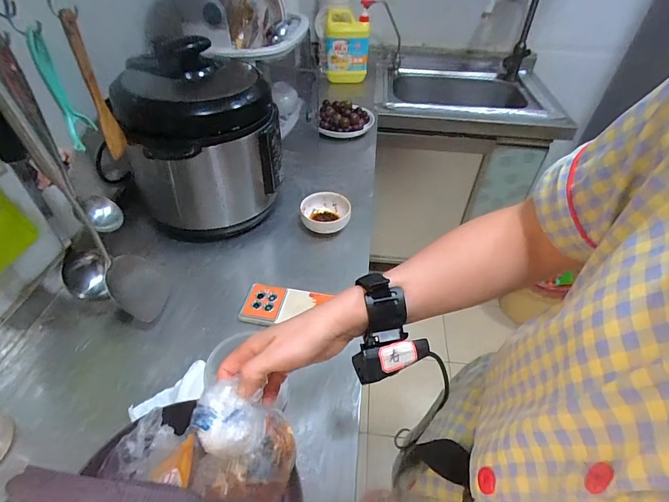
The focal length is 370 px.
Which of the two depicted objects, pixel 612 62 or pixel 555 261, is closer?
pixel 555 261

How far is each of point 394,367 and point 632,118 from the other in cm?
25.7

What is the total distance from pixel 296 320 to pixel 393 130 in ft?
3.121

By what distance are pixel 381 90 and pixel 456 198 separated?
50.6 centimetres

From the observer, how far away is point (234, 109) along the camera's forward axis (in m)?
0.568

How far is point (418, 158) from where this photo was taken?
1192 millimetres

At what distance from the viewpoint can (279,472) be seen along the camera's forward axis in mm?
301

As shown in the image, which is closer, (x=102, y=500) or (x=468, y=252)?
(x=102, y=500)

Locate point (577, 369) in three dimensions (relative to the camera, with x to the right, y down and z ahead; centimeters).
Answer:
(12.9, 6.3, 19.7)

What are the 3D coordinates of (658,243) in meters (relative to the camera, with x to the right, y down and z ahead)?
(0.162, -0.004, 0.185)

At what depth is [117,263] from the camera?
557 mm

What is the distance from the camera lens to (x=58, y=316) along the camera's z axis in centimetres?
59.0

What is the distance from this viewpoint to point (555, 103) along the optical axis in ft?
5.164

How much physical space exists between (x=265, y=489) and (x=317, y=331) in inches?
5.04

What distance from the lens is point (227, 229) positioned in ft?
2.290

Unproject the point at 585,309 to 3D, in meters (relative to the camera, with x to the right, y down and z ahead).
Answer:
(0.138, 0.032, 0.204)

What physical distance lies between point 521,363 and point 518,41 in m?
1.551

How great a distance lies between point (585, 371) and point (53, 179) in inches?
21.48

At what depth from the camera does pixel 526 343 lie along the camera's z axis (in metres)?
0.255

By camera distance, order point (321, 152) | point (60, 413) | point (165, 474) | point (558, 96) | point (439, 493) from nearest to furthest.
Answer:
point (439, 493), point (165, 474), point (60, 413), point (321, 152), point (558, 96)

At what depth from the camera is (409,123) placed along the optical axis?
1.184 m

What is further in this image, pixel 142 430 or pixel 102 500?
pixel 142 430

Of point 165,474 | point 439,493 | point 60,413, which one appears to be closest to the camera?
point 439,493
